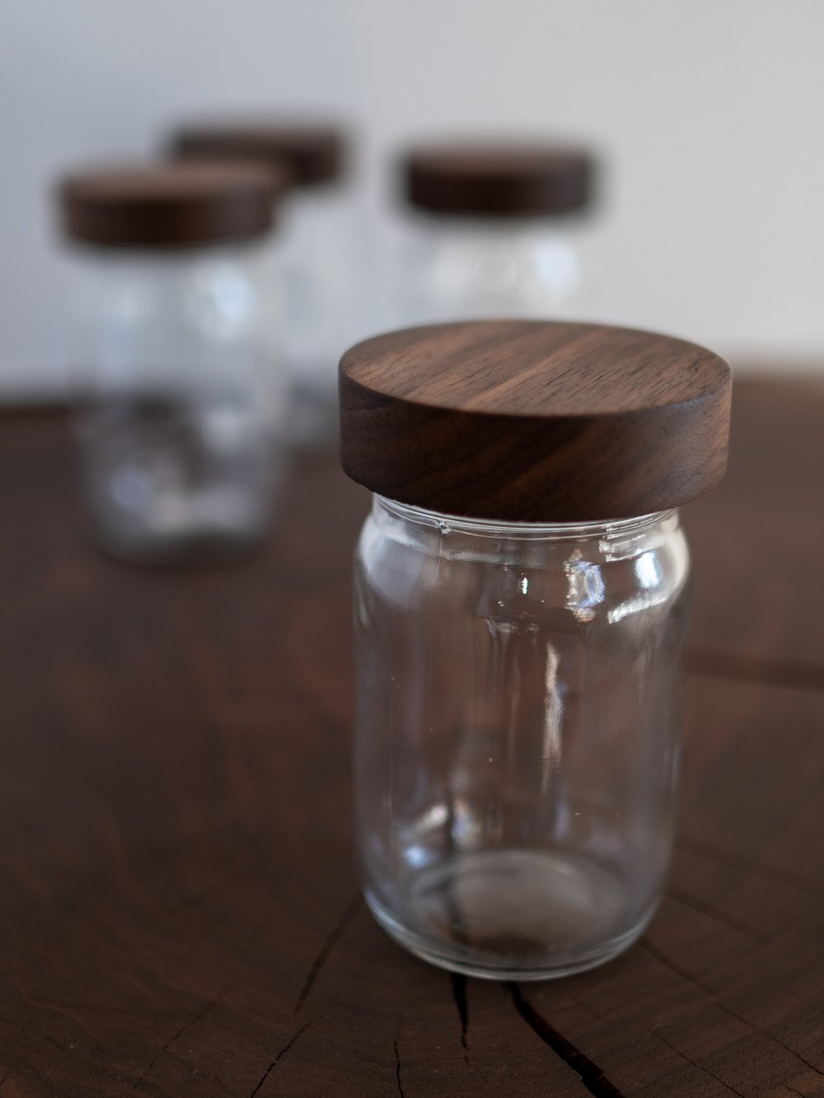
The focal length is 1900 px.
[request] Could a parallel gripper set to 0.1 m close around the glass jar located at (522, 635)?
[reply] yep
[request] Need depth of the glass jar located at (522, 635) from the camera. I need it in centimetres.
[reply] around 35.1 cm
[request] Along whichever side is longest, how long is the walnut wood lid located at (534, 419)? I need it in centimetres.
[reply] around 6.5 cm
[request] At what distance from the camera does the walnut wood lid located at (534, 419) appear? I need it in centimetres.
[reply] around 31.1 cm
